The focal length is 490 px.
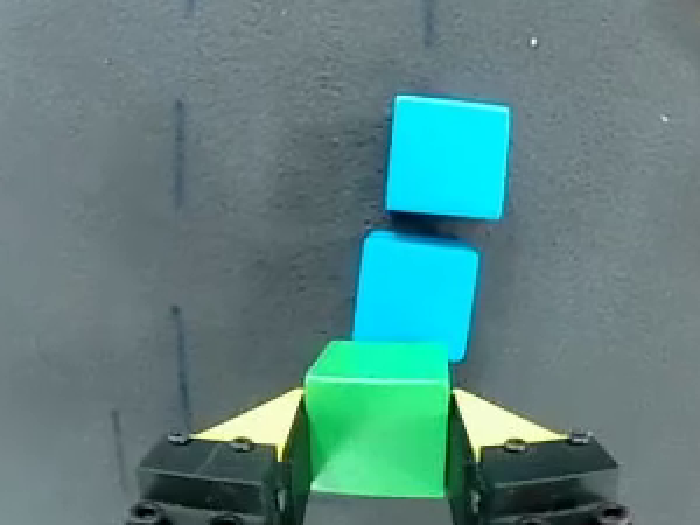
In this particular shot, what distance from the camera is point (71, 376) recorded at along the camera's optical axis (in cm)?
17.4

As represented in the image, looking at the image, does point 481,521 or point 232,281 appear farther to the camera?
point 232,281

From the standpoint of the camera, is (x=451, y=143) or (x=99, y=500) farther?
(x=99, y=500)

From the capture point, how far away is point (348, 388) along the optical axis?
0.100 meters

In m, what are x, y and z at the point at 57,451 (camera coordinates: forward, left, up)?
(0.180, 0.130, -0.087)

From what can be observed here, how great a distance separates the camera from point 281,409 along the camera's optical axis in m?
0.099

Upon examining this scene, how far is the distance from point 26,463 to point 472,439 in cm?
21.3

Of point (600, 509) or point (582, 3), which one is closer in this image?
point (600, 509)

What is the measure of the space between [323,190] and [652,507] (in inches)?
7.25

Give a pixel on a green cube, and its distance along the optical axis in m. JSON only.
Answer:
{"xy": [376, 407], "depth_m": 0.100}

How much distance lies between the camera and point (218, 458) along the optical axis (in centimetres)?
8.0

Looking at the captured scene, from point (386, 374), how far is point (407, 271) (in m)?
0.033

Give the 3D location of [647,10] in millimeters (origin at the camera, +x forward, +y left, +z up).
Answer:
(135, -106, 88)

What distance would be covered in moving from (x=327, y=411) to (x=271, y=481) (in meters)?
0.026

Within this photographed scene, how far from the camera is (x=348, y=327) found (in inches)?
6.29

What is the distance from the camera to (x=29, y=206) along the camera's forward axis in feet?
0.546

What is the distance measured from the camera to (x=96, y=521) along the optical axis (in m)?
0.183

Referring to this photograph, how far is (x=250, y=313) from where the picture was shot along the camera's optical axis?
0.532ft
